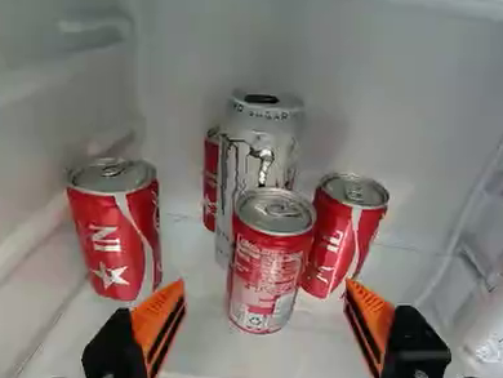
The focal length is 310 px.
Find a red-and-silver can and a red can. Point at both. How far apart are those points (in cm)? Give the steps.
Red-and-silver can: pixel (111, 192), depth ≈ 19.5 cm
Red can: pixel (348, 200), depth ≈ 22.8 cm
Gap in the image plane ≈ 16.0 cm
Depth gap = 22.8 − 19.5 = 3.3 cm
Straight-line distance = √(gap in the image plane² + depth gap²) = √(16.0² + 3.3²) = 16.3 cm
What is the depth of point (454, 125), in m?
0.304
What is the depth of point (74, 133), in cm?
21.8
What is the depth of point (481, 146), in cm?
31.1
